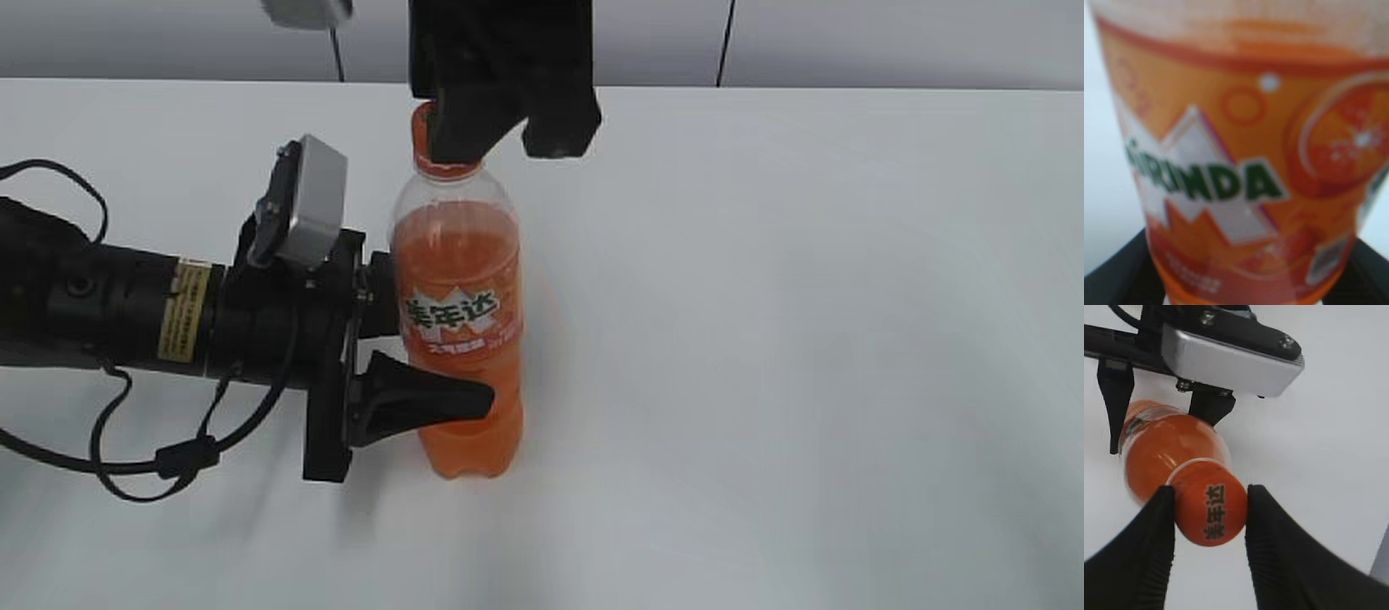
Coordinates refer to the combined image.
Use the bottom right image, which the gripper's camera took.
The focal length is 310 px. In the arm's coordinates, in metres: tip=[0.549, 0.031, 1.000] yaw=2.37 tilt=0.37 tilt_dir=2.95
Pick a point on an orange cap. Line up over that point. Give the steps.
Orange cap: at (1210, 508)
Going straight down, the gripper lands at: (1212, 511)
Gap right in the picture ~ -0.004 m
Gap up in the picture ~ 0.006 m
Picture right, in the arm's axes = (cos(yaw), sin(yaw)) = (cos(2.37), sin(2.37)) = (-0.717, 0.697)
Picture up, in the arm's axes = (-sin(yaw), cos(yaw)) = (-0.697, -0.717)
Move = gap right * picture right + gap up * picture up = -0.004 * (-0.717, 0.697) + 0.006 * (-0.697, -0.717) = (-0.001, -0.007) m
New position = tip + move = (0.549, 0.031) + (-0.001, -0.007) = (0.548, 0.024) m
Length of the move = sqrt((-0.001)**2 + (-0.007)**2) = 0.007 m
Lined up to begin with (within 0.02 m)? 0.007 < 0.02, so yes
